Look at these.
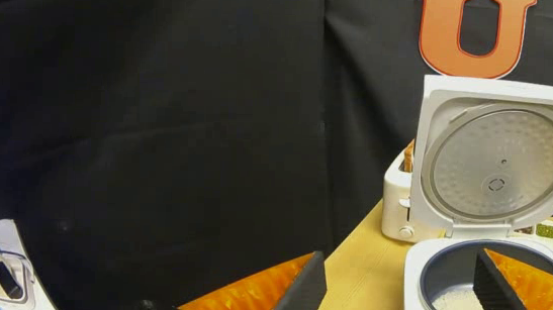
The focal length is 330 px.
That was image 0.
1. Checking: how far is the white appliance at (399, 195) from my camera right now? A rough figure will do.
55 cm.
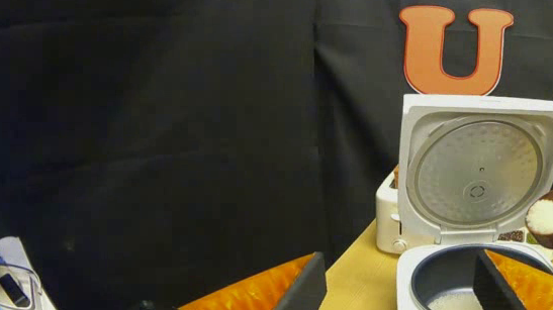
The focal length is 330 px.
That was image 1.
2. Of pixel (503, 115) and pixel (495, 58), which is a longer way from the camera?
Pixel (495, 58).
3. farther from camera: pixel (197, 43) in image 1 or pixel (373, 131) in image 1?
Pixel (373, 131) in image 1.
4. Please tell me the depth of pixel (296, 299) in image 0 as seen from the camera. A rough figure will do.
12 cm.
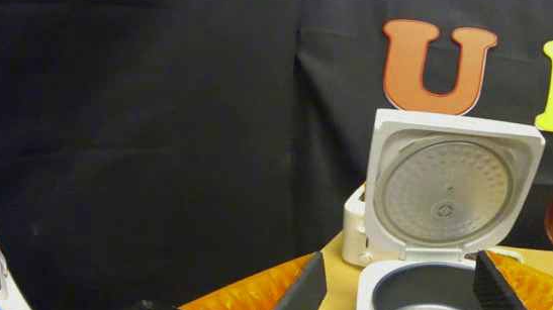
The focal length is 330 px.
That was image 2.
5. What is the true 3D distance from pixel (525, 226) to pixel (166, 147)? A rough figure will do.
96 cm.
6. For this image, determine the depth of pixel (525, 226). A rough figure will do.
67 cm.
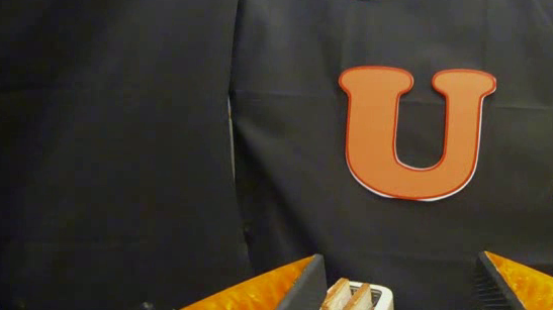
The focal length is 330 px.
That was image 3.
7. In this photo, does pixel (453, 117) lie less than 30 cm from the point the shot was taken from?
No.
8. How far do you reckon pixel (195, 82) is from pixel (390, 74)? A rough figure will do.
41 cm.
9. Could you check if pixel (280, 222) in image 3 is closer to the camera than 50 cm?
No.
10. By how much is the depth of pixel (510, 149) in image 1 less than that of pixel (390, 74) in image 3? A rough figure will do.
25 cm.
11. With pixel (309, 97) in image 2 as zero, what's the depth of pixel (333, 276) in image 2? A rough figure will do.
-31 cm.
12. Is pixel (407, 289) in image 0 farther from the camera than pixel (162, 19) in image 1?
No.
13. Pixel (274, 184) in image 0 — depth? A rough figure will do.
88 cm.
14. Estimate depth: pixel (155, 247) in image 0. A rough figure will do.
74 cm.
